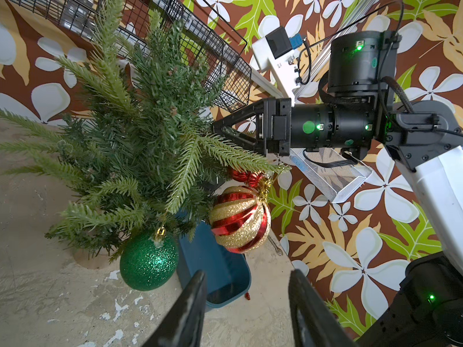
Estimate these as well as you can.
Input: An arrow in the image starts at the red-and-gold ball at column 239, row 214 and ends at the green glitter ball at column 148, row 262. Ignoring vertical movement, which way does it point, right or left?
Output: left
Input: To widen the gap between the red-and-gold ball at column 239, row 214 and the green glitter ball at column 148, row 262, which way in the picture should the red-and-gold ball at column 239, row 214 be slid, right or left?
Output: right
